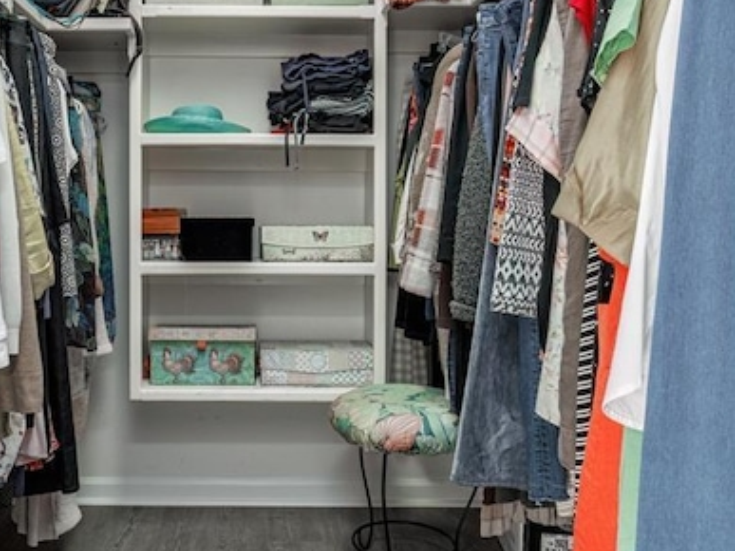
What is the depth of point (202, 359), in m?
3.053
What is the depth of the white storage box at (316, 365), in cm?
305.9
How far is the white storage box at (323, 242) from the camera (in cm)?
304.1
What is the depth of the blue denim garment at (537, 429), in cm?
171.8
